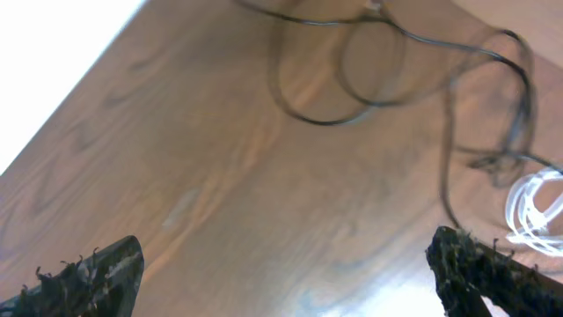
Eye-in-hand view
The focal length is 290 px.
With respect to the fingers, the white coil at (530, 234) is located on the right.
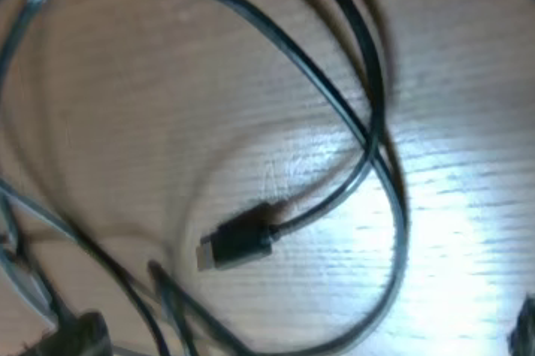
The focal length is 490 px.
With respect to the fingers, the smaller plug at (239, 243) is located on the left.
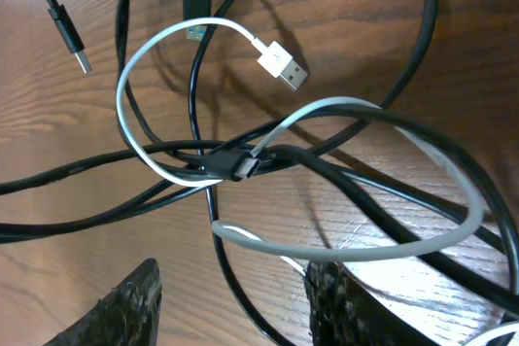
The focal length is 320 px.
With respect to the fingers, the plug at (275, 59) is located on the right.
